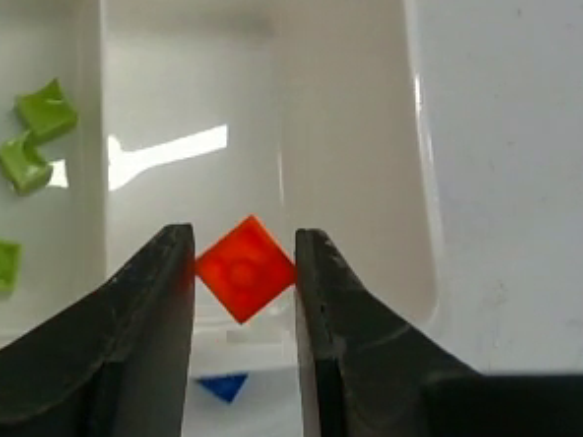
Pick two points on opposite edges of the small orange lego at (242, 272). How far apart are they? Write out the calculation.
Real span ≈ 1.5 cm
Endpoints: (214, 295), (277, 244)
Span in pixels = √((277 − 214)² + (295 − 244)²) = 81 px
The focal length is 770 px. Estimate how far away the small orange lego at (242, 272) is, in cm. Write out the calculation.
Distance = focal length × real span ÷ span in pixels = 770 × 1.5 ÷ 81 = 14.3 cm
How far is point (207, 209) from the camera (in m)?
0.290
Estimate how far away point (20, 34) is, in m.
0.279
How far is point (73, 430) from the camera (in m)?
0.063
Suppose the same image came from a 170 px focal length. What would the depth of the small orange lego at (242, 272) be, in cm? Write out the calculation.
Distance = focal length × real span ÷ span in pixels = 170 × 1.5 ÷ 81 = 3.1 cm
